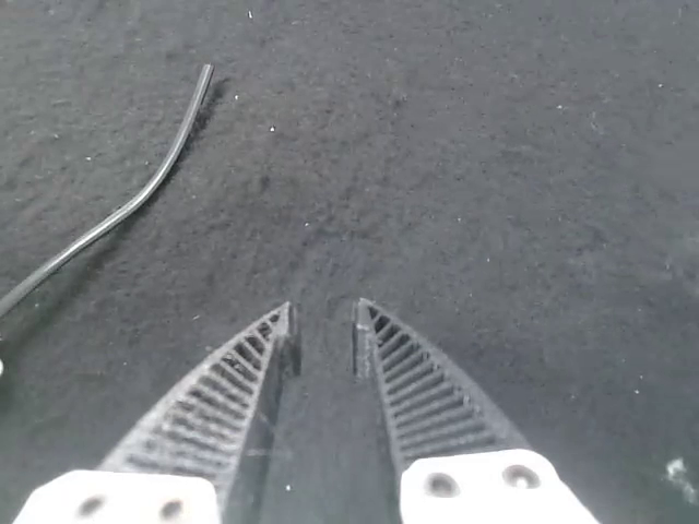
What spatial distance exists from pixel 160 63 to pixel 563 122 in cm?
17.2

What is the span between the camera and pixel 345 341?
0.176 m

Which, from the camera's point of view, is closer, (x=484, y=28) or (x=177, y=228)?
(x=177, y=228)

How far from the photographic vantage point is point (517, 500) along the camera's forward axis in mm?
74

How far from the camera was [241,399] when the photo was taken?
98mm

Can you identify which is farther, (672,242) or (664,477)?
(672,242)

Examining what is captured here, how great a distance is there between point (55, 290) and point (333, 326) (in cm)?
10.3

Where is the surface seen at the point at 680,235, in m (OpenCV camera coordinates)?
(0.126, -0.007, 0.186)

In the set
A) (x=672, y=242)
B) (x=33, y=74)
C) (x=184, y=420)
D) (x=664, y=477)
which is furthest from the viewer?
(x=33, y=74)

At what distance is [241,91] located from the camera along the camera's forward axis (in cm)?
21.0

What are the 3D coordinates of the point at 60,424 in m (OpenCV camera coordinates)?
(-0.096, 0.057, 0.168)

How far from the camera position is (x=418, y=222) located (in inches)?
7.48

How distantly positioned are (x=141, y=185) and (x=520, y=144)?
0.499 ft

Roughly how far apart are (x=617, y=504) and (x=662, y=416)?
3.3cm

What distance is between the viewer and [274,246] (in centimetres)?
18.7

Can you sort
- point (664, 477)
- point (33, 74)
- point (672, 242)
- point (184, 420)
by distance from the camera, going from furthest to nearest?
point (33, 74) → point (672, 242) → point (664, 477) → point (184, 420)

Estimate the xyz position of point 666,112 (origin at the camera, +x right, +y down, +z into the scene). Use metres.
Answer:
(0.133, -0.058, 0.204)

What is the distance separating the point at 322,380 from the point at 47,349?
9.8cm

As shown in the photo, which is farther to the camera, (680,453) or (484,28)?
(484,28)

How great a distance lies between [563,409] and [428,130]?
11.6 centimetres

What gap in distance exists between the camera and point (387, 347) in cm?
11.3

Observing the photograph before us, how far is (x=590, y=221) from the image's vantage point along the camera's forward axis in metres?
0.189

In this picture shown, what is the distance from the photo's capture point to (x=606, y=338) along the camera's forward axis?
0.571ft
